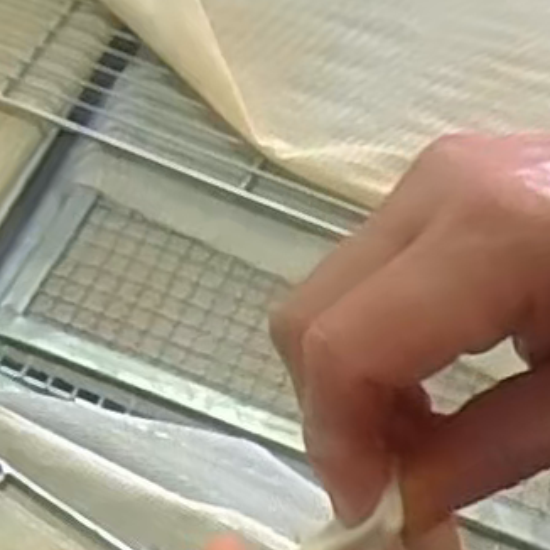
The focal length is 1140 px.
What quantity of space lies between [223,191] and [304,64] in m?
0.09

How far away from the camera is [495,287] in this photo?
0.22 meters

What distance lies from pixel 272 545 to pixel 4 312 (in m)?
0.18

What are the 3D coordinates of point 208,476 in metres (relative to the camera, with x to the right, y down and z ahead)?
(-0.030, 0.091, 0.507)

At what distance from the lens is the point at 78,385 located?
0.54 metres

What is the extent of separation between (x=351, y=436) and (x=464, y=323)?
0.106 ft

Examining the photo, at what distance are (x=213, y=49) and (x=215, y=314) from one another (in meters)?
0.16

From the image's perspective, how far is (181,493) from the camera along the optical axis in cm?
49.6

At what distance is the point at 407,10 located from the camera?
26.67 inches

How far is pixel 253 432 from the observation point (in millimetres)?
526

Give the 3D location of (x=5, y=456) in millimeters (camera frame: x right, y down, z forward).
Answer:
(-119, 80, 493)

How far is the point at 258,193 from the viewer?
1.968 feet

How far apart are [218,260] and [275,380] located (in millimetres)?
77

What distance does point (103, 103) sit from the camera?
634 millimetres

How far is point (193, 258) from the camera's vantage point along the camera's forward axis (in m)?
0.58

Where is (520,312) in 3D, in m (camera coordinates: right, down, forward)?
(0.047, 0.008, 0.221)

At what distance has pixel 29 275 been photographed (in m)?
0.58
